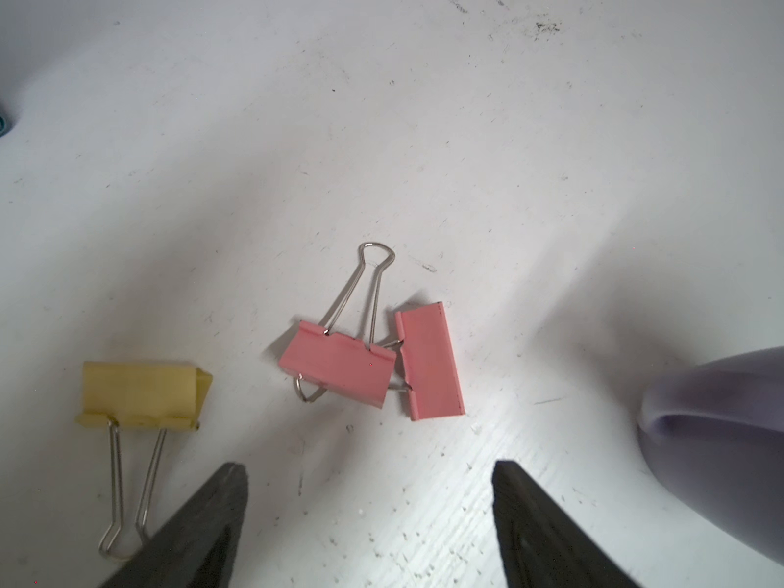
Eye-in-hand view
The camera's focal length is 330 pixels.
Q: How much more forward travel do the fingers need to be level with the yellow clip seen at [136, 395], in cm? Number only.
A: 5.0
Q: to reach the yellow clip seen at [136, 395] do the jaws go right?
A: No.
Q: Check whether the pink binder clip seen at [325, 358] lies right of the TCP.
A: No.
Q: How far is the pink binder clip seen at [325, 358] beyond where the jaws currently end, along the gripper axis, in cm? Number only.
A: 6.5
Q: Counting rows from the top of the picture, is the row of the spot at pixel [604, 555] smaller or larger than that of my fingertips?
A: Larger.
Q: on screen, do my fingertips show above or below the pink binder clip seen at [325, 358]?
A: Below.
